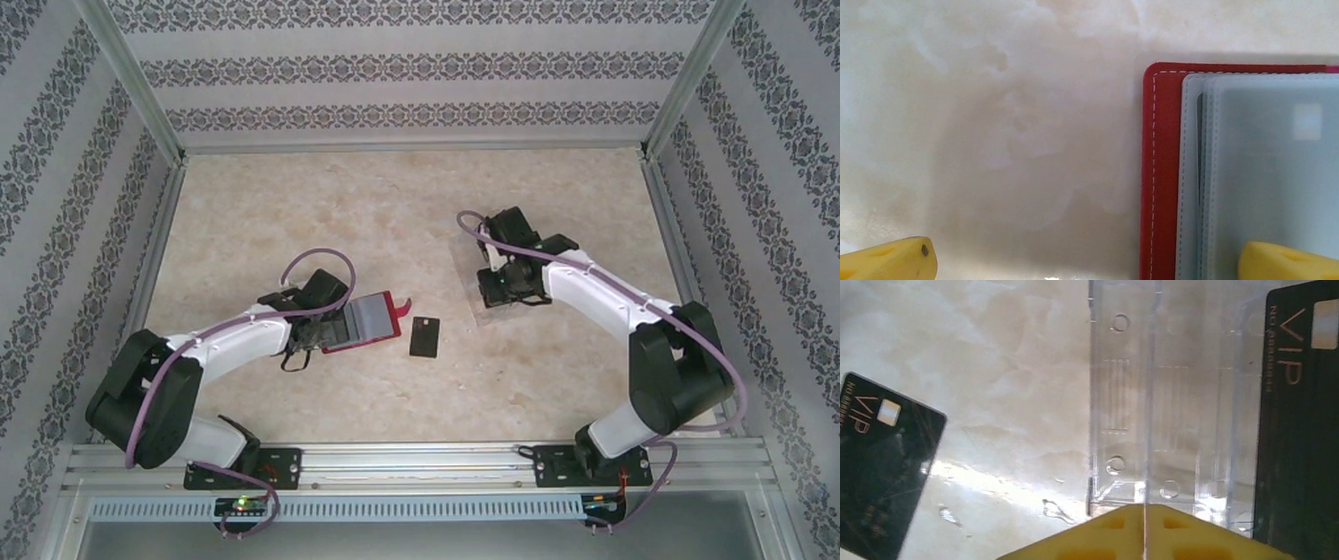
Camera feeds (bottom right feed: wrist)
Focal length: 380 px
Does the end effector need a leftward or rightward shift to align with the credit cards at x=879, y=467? Left
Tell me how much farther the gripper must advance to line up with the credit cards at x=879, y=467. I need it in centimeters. 7.5 cm
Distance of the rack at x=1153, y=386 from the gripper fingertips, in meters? 0.076 m
